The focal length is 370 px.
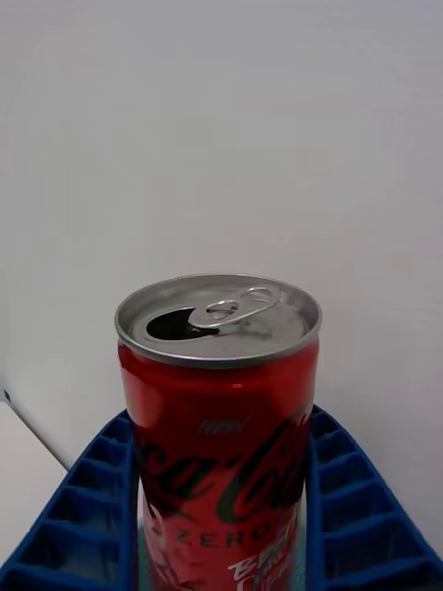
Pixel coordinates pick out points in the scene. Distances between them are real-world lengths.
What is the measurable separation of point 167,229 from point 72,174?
140 millimetres

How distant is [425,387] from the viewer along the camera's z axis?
168mm

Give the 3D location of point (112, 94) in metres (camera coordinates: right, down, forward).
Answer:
(-0.079, -0.153, 0.271)

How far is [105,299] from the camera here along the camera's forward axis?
1.141ft

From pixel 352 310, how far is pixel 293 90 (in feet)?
0.371

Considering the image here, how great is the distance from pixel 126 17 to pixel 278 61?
0.132 meters

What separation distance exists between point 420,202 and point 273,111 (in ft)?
0.285

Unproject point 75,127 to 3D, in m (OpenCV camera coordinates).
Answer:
(-0.125, -0.150, 0.316)

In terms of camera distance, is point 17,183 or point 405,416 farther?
point 17,183

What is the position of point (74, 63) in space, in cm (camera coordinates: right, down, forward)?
(-11.8, -19.3, 29.4)

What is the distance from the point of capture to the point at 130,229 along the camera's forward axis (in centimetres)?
29.4

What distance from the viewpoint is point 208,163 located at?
0.223 metres

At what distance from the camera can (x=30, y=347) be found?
1.743ft

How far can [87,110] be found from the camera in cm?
29.7

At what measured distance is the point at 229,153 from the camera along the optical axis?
0.693 ft

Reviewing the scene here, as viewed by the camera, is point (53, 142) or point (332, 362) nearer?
point (332, 362)

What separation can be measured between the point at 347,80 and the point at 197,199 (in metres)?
0.110

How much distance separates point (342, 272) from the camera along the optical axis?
7.14 inches

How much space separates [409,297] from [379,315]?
16mm

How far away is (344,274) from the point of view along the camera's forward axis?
0.181 meters

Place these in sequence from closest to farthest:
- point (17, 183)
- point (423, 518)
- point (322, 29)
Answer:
1. point (322, 29)
2. point (423, 518)
3. point (17, 183)

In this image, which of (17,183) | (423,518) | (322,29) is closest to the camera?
(322,29)

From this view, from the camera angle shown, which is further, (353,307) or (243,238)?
(243,238)
